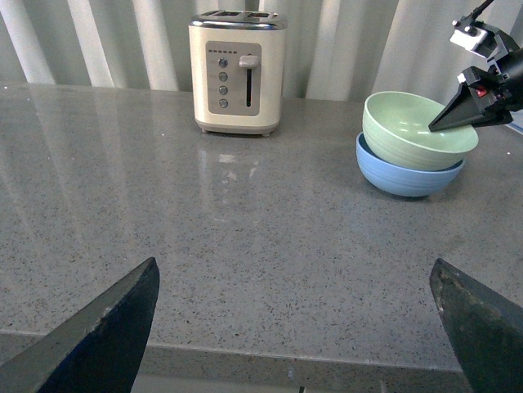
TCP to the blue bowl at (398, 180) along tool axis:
266 mm
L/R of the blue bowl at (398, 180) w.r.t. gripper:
right
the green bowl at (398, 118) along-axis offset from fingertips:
376 mm
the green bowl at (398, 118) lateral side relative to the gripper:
right
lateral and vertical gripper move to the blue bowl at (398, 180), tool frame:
153 mm to the right, 101 mm down
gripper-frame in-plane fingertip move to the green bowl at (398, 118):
184 mm to the right, 58 mm down
